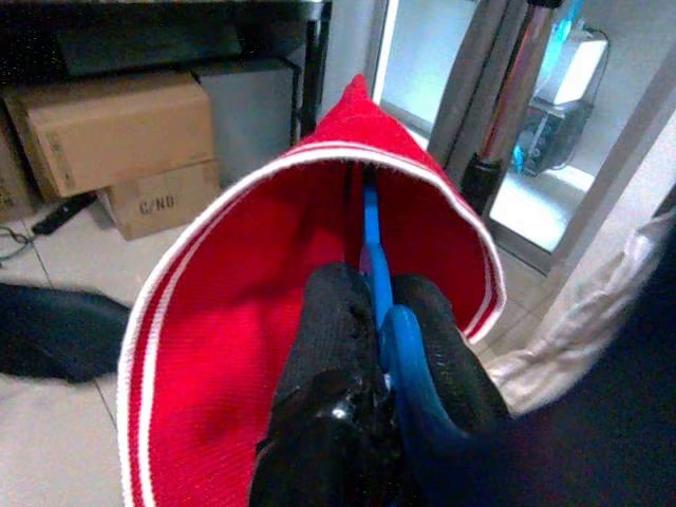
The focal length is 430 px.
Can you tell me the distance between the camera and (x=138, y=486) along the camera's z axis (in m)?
0.098

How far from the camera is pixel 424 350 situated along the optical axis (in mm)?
66

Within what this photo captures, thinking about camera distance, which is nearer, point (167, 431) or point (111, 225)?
point (167, 431)

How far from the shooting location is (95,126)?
1.059 metres

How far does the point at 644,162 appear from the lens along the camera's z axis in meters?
0.744

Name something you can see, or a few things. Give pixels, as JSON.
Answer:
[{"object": "blue hanger", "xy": [372, 238]}]

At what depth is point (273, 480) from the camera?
6.1 centimetres

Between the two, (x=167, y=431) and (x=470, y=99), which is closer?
(x=167, y=431)

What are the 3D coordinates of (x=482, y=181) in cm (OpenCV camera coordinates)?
(13.2, -6.0, 39.7)

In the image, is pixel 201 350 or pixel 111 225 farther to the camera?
pixel 111 225

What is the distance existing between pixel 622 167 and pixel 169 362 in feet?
4.141

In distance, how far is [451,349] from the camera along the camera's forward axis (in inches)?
2.66

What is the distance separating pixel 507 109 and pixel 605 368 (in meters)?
0.346

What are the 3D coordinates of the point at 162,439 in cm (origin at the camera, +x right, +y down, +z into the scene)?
(-4.4, 4.7, 10.4)

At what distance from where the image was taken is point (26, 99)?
1.068 meters

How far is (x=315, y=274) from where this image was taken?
0.292 feet

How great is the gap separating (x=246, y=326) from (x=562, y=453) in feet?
0.308

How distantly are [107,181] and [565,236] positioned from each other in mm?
1302
